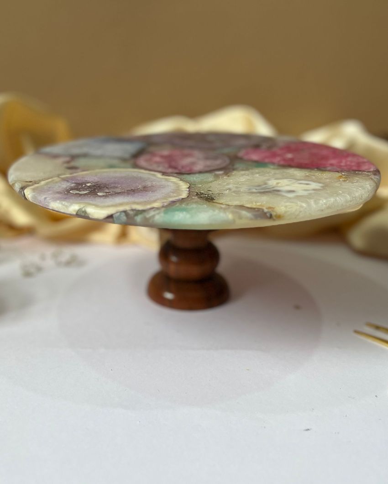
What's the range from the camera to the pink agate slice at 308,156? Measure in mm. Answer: 712 mm
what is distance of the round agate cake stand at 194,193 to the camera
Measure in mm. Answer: 613 mm
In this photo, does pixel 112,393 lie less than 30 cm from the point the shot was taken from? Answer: no
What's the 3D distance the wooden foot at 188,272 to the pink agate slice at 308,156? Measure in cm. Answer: 14.3 cm
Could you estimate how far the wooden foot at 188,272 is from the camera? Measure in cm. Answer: 74.1 cm
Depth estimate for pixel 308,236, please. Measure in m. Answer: 0.948 m
